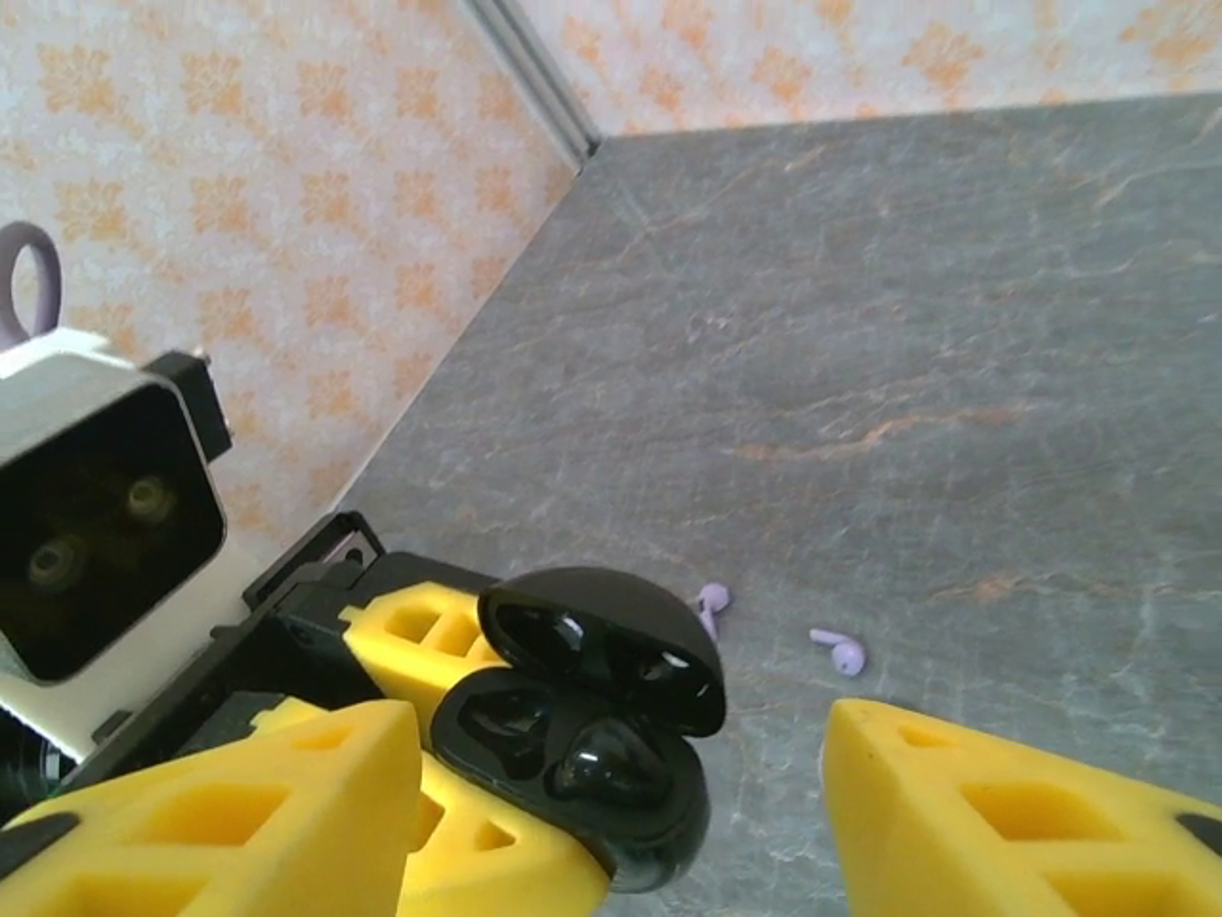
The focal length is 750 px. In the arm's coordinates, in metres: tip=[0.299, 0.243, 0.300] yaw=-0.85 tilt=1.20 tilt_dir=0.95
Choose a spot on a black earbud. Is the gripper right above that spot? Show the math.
Black earbud: pixel (613, 768)
Where the gripper would land: (714, 786)
Gap right in the picture ≈ -0.012 m
Gap up in the picture ≈ 0.003 m
Picture right, in the arm's axes = (cos(yaw), sin(yaw)) = (cos(-0.85), sin(-0.85)) = (0.660, -0.751)
Picture up, in the arm's axes = (-sin(yaw), cos(yaw)) = (0.751, 0.660)
Move = gap right * picture right + gap up * picture up = -0.012 * (0.660, -0.751) + 0.003 * (0.751, 0.660) = (-0.006, 0.011) m
Goal = tip + move = (0.299, 0.243) + (-0.006, 0.011) = (0.293, 0.254) m
Length of the move = sqrt((-0.006)^2 + 0.011^2) = 0.013 m
Lined up (within 0.02 m)? 0.013 < 0.02, so yes
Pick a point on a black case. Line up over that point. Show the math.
Black case: pixel (613, 673)
Where the gripper would land: (714, 786)
Gap right in the picture ≈ -0.015 m
Gap up in the picture ≈ 0.020 m
Picture right, in the arm's axes = (cos(yaw), sin(yaw)) = (cos(-0.85), sin(-0.85)) = (0.660, -0.751)
Picture up, in the arm's axes = (-sin(yaw), cos(yaw)) = (0.751, 0.660)
Move = gap right * picture right + gap up * picture up = -0.015 * (0.660, -0.751) + 0.020 * (0.751, 0.660) = (0.005, 0.024) m
Goal = tip + move = (0.299, 0.243) + (0.005, 0.024) = (0.304, 0.267) m
Length of the move = sqrt(0.005^2 + 0.024^2) = 0.025 m
Lined up to begin with (within 0.02 m)? 0.025 >= 0.02, so no
